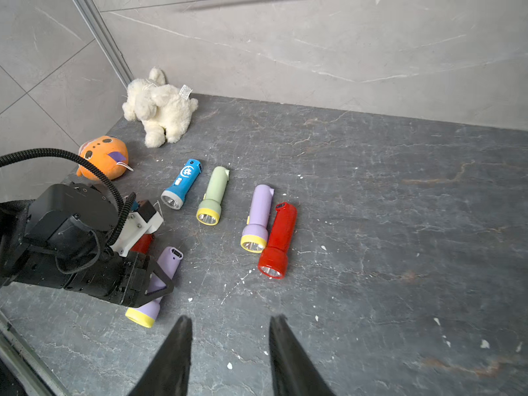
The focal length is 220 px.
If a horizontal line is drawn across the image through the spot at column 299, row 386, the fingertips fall above it.
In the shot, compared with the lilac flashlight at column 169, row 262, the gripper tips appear lower.
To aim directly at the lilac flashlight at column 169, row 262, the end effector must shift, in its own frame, down.
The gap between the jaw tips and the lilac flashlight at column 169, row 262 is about 13.1 in.
